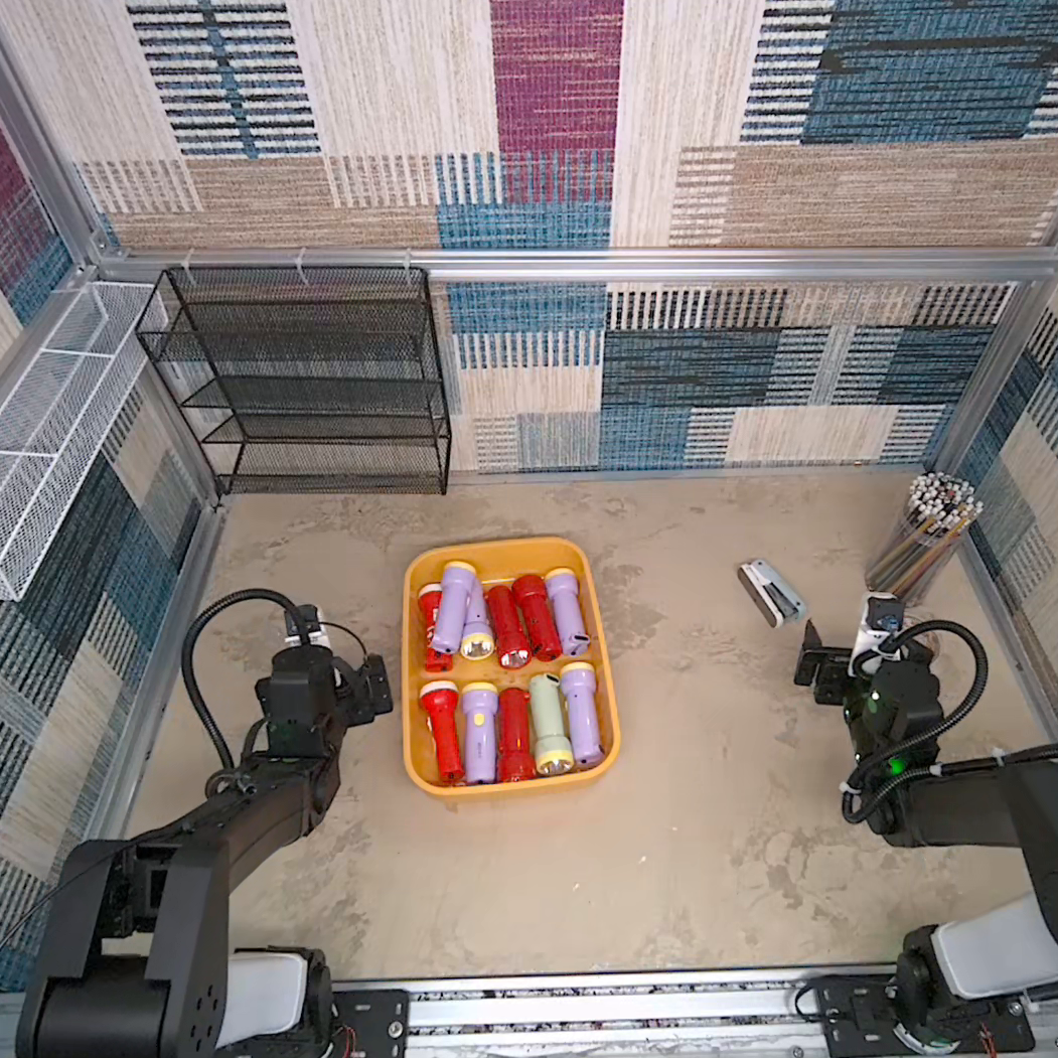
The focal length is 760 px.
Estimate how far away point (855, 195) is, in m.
0.918
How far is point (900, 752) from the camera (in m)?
0.715
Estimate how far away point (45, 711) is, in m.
0.860
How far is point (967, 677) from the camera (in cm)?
99.6
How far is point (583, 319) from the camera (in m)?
1.053
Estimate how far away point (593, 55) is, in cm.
78.8
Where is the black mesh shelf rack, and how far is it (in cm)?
(298, 381), 111.3 cm
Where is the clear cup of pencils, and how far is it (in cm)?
(941, 507), 92.8 cm
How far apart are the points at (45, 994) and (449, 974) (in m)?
0.442
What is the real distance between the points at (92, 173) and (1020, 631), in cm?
132.5
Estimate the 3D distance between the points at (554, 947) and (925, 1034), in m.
0.358
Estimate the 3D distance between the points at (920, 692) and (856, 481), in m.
0.614
